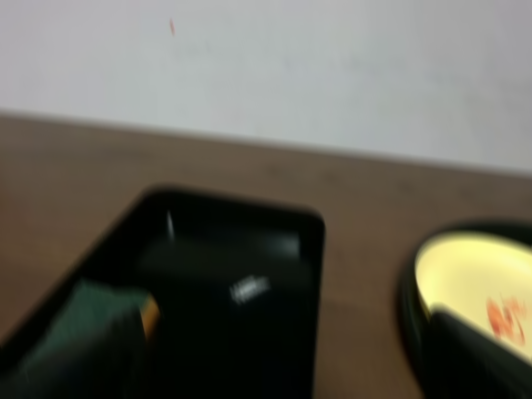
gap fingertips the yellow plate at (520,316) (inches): 12.6
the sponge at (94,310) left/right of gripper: left
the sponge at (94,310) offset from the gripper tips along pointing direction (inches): 4.7
